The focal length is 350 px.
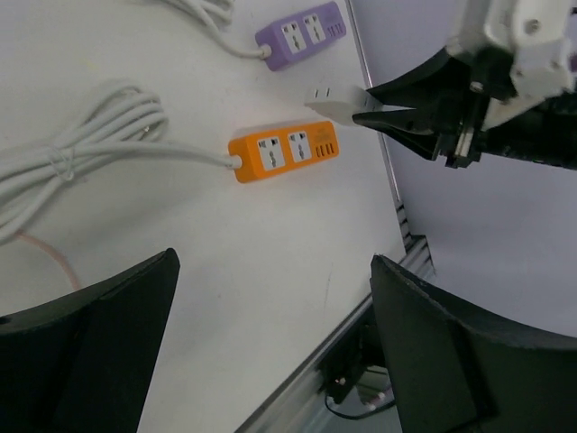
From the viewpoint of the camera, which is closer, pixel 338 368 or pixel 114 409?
pixel 114 409

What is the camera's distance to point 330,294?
1.620 ft

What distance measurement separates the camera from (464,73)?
0.215 m

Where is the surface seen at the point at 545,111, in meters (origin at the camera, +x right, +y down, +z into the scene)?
(0.157, -0.065, 0.211)

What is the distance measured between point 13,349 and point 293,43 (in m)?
0.436

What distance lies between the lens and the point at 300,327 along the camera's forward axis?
0.445 m

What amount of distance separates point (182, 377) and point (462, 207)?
1.840 ft

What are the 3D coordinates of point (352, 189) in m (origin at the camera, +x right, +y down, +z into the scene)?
(0.101, -0.045, 0.549)

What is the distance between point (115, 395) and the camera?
3.87 inches

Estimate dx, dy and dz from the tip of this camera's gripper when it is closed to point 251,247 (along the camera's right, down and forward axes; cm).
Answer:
(-3.4, 1.5, 24.7)

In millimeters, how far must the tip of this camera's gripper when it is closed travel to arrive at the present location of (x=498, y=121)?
153

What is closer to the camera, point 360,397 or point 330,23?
point 330,23

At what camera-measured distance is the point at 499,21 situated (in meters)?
0.150

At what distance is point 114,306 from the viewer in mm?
96

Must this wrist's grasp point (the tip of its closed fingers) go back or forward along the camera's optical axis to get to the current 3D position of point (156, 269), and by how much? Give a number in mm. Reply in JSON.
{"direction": "back", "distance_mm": 24}

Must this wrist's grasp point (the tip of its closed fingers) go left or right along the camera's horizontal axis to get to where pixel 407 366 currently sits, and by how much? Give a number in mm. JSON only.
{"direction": "right", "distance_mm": 41}

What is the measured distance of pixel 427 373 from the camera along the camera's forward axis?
8.8cm

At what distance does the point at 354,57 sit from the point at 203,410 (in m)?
0.548

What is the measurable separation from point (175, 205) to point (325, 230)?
0.753ft

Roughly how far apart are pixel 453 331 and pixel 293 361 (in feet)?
1.279

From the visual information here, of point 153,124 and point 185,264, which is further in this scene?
point 185,264

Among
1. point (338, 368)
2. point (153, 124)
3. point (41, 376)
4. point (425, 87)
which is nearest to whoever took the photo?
point (41, 376)

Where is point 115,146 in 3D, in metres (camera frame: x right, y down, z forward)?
(-0.127, -0.054, 0.260)

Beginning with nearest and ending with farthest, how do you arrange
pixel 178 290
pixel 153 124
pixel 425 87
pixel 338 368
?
pixel 425 87, pixel 153 124, pixel 178 290, pixel 338 368

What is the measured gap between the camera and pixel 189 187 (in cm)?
34.5

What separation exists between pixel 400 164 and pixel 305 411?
1.574 ft

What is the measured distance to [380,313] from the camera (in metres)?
0.134
